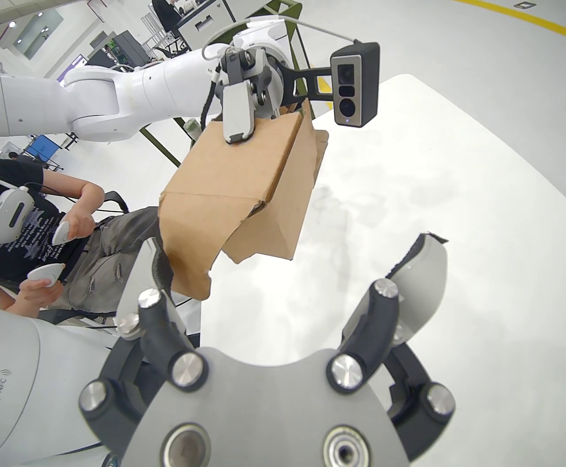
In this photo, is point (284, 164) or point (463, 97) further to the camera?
point (463, 97)

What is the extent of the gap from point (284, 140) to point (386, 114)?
0.404 metres

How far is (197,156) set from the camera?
15.2 cm

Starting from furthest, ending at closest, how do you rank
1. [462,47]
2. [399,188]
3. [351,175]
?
[462,47] → [351,175] → [399,188]

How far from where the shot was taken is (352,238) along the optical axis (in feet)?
1.136

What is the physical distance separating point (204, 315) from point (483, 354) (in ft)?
1.394

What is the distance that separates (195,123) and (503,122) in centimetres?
140.9

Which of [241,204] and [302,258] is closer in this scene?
[241,204]

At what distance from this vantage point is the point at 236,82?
164 mm

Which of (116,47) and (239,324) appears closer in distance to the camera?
(239,324)

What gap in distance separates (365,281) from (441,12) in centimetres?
208.8

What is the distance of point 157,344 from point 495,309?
335 mm

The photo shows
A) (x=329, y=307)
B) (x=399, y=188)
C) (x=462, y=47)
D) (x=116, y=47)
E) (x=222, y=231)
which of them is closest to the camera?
(x=222, y=231)

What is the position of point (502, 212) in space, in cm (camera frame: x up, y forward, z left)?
(1.4, 26.2, -30.2)

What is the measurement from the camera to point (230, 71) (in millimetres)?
166

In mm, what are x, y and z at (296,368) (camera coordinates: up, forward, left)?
(-40, 57, -5)

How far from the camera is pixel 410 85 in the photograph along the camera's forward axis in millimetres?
432

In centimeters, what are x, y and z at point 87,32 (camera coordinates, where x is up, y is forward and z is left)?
(316.6, 312.1, 318.4)

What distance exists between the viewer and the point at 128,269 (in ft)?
2.218

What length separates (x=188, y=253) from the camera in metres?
0.131

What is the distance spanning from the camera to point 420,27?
131.0 centimetres

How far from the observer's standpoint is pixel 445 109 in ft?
1.207

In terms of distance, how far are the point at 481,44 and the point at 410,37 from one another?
1.452ft
